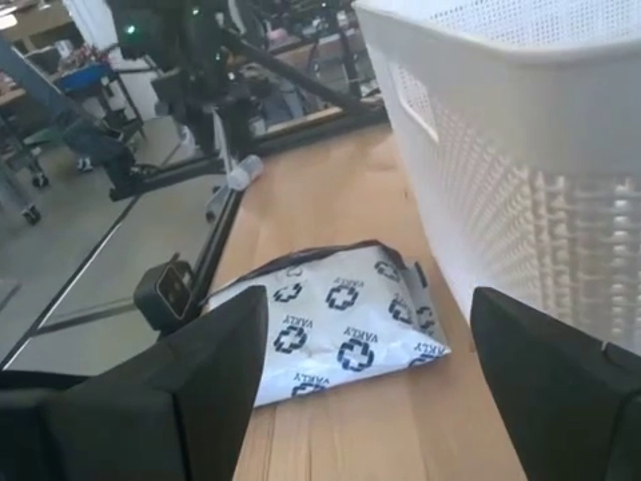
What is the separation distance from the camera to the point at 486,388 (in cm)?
26.4

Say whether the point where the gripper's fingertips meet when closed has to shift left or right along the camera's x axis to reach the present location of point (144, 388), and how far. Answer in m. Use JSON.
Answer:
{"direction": "left", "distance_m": 0.037}

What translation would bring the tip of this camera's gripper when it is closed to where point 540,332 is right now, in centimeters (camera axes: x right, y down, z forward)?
(2.7, -0.1, -3.2)

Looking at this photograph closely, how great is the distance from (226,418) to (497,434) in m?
0.212

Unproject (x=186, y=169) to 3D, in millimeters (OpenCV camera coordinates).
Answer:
(-256, -136, 823)

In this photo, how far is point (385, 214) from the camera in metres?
0.490

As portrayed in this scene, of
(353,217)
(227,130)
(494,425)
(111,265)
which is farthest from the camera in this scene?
(111,265)

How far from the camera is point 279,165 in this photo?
745 millimetres

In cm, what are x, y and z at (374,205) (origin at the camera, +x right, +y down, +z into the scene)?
(6.5, -4.3, 51.6)

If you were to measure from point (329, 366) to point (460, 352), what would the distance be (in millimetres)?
91

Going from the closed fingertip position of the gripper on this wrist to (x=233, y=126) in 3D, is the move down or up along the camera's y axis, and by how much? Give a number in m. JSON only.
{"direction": "up", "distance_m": 0.212}

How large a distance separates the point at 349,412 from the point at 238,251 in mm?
291

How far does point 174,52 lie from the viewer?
59.3cm

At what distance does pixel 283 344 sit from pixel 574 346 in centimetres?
24.5

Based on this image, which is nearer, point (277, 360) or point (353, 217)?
point (277, 360)

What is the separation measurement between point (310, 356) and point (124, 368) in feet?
0.756

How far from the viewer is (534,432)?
7.7 centimetres

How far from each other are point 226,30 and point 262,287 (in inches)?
24.85

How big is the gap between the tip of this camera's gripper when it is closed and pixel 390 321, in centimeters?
18.3

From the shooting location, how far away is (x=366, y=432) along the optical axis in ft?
0.874

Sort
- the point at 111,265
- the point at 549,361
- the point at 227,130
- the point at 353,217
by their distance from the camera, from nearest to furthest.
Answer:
the point at 549,361, the point at 353,217, the point at 227,130, the point at 111,265

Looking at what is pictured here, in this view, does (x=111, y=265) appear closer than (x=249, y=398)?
No

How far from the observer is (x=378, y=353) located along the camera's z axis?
0.918 ft

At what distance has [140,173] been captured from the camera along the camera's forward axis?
85.2 cm

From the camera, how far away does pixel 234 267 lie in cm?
50.0

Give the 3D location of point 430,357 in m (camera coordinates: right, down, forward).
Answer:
(0.072, 0.076, 0.278)
